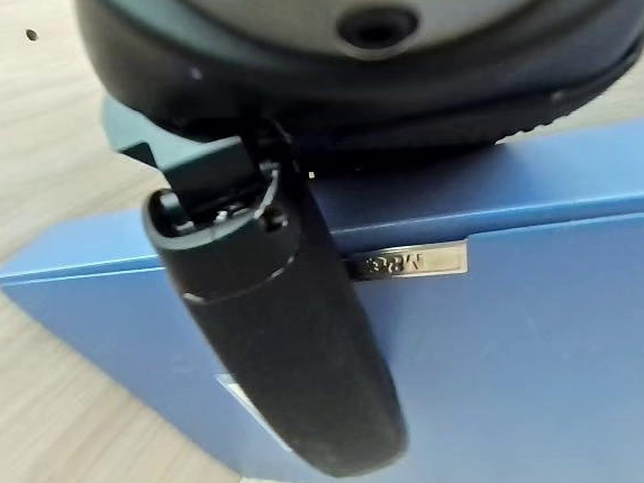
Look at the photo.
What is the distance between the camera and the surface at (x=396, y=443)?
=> Approximately 93 millimeters
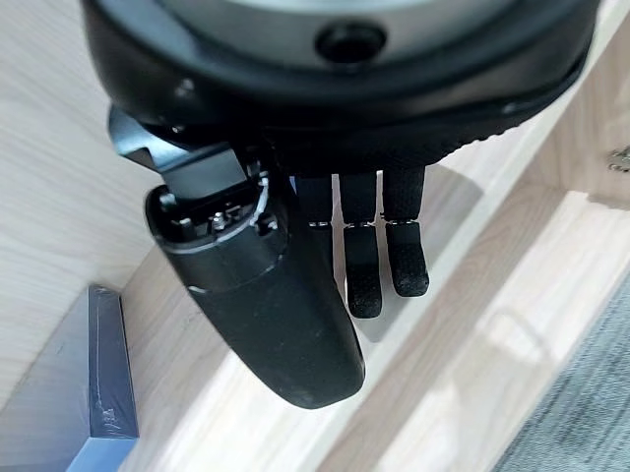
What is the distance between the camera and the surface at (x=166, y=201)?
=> Approximately 61 millimeters
